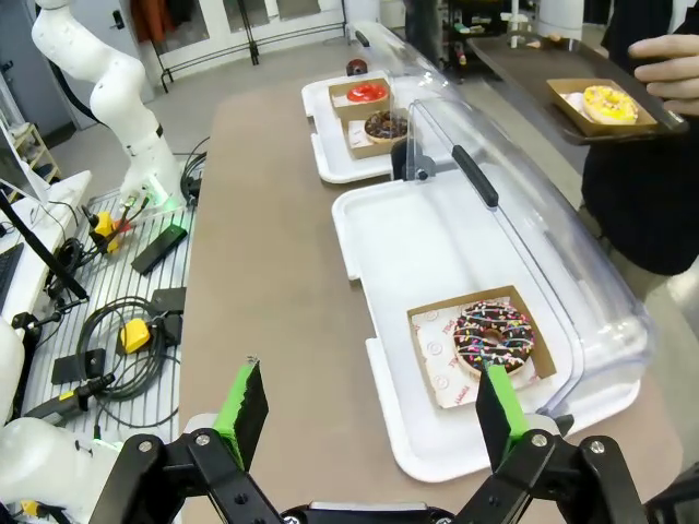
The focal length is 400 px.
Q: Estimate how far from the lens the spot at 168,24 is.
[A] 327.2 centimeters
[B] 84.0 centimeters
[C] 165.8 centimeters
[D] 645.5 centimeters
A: A
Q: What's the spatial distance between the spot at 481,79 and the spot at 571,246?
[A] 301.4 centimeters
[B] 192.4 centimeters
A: A
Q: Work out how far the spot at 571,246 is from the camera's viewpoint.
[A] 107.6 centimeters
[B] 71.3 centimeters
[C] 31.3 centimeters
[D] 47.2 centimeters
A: C
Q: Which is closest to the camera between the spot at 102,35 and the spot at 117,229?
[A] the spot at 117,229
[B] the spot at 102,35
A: A
